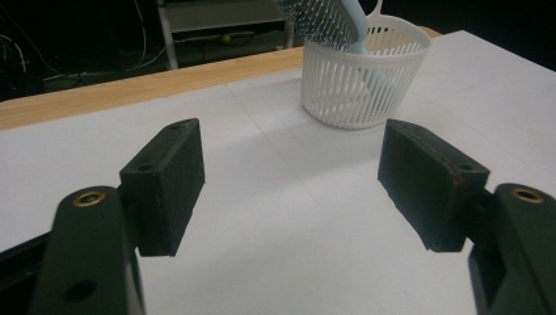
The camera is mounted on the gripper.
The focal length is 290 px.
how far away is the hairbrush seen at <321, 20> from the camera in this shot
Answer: ~24.3 centimeters
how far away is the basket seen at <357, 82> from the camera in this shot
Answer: ~28.4 centimeters
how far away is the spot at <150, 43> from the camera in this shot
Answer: ~161.6 centimeters
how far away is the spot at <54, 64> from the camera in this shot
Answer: ~148.4 centimeters
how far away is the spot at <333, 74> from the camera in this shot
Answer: ~28.7 centimeters
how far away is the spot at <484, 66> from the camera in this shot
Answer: ~48.2 centimeters
